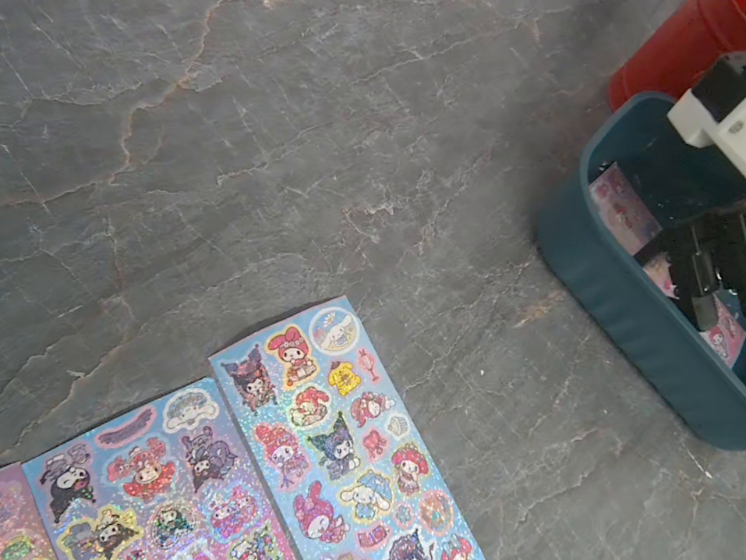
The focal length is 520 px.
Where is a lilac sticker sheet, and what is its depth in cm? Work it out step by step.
Pixel: (387, 544)
Opposite edges: (285, 519), (428, 450)
Apparent size = √((428 - 285)² + (519 - 450)²) = 159 px
Real size ≈ 8.8 cm
Distance from the camera = focal length · real size / apparent size = 520 · 8.8 / 159 = 28.8 cm
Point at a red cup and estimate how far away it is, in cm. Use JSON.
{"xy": [709, 28], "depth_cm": 39.0}
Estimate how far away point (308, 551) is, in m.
0.264
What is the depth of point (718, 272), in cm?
32.9
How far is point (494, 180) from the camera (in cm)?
39.5
